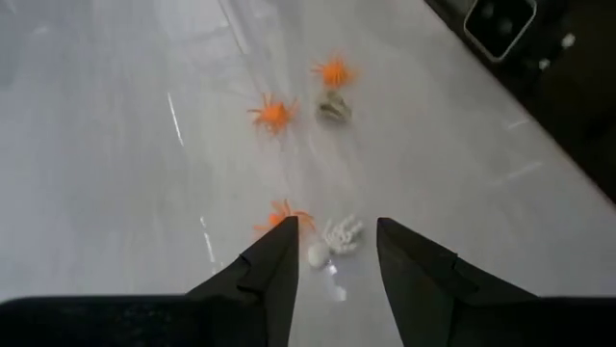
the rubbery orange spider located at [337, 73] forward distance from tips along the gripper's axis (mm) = 134
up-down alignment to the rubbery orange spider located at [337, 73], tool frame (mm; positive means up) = 48
